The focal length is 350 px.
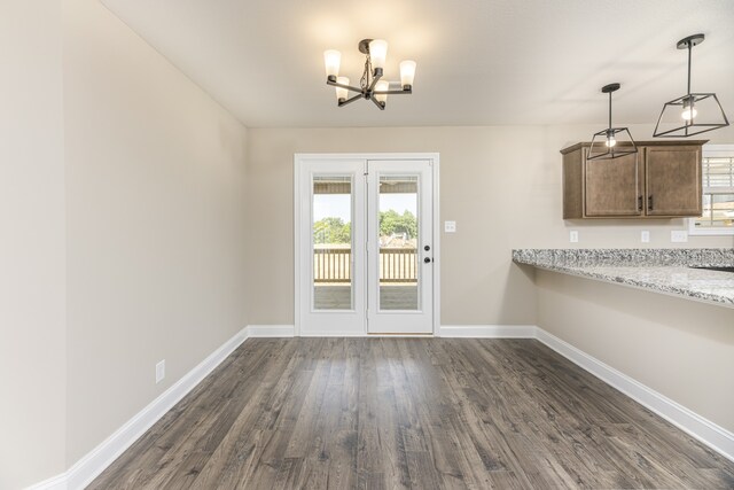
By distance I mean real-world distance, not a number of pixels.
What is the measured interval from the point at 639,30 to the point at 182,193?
125 inches

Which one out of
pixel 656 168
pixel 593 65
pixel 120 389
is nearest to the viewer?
pixel 120 389

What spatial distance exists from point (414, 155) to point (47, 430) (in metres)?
3.62

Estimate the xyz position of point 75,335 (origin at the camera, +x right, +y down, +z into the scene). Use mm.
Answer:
(-1393, 432, 1655)

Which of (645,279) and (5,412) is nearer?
(5,412)

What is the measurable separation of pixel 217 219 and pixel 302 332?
1612 mm

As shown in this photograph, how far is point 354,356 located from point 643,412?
7.36 feet

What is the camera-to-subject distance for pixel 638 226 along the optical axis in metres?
3.85

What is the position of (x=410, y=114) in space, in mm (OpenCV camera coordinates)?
(437, -1328, 3521)

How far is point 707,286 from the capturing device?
6.26 feet

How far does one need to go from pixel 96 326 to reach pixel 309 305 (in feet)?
7.78

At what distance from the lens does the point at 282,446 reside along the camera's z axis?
6.44 ft

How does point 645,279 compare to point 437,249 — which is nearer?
point 645,279

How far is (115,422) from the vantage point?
75.4 inches

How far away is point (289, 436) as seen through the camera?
206cm

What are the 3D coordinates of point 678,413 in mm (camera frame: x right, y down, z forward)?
(1919, 1039, 2137)

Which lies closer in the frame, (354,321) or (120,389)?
(120,389)

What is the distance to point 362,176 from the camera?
398 cm

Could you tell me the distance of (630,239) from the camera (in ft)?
12.6

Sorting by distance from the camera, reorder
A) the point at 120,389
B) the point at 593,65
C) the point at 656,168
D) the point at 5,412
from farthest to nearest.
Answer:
the point at 656,168, the point at 593,65, the point at 120,389, the point at 5,412

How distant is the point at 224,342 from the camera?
337 centimetres

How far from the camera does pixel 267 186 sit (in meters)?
3.99

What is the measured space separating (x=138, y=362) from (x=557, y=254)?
13.1ft
